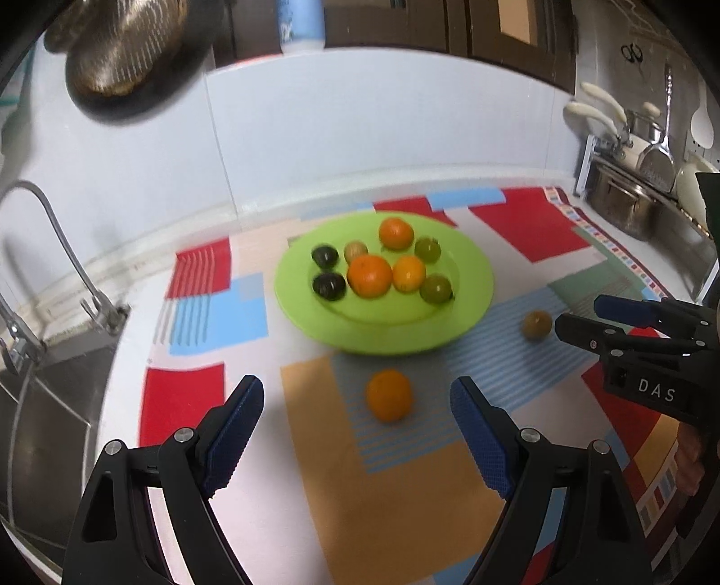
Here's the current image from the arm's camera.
line length the green plate at 393,323 to the orange at 388,393 = 3.0 inches
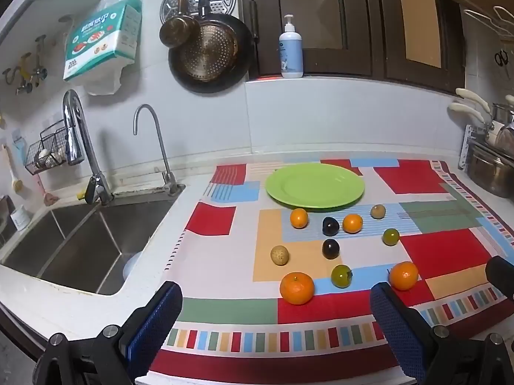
line length the pan at 215,58 to the green plate at 306,185 = 15.0 inches
